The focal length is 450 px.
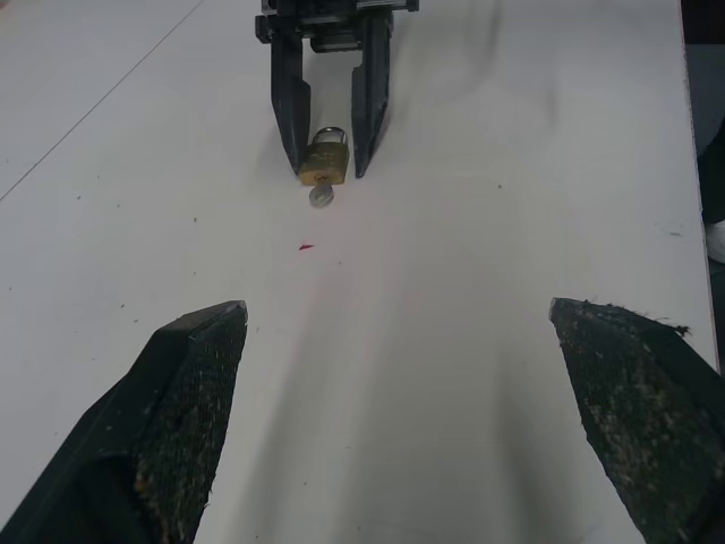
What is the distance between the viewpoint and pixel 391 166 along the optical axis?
0.763ft

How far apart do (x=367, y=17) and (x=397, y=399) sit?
0.188m

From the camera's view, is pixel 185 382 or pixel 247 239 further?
pixel 247 239

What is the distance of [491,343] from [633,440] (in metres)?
0.095

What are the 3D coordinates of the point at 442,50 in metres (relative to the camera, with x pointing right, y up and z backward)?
(0.050, 0.141, -0.281)

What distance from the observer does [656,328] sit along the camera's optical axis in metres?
0.075

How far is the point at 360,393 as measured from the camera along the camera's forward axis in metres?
0.167

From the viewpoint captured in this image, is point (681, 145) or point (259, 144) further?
point (259, 144)

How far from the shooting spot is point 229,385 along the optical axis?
91mm

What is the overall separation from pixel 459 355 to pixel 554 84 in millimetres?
171

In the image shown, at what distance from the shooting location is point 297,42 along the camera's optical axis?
24.1cm

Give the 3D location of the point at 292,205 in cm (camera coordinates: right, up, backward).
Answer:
(-3.6, 3.5, -23.1)

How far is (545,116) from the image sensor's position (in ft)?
0.764

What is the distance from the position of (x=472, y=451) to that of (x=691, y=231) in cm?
13.0

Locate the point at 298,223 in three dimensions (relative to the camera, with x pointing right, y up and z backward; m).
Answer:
(-0.032, 0.025, -0.223)

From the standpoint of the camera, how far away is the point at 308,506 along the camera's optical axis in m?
0.148

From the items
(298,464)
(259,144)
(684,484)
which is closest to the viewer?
(684,484)

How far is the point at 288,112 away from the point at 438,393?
0.159m

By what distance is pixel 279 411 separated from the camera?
169mm

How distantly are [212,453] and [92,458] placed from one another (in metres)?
0.026

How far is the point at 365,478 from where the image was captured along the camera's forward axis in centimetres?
15.0

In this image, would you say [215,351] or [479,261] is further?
[479,261]

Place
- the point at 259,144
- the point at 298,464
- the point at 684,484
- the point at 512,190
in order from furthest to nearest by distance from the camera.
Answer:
the point at 259,144 > the point at 512,190 > the point at 298,464 > the point at 684,484
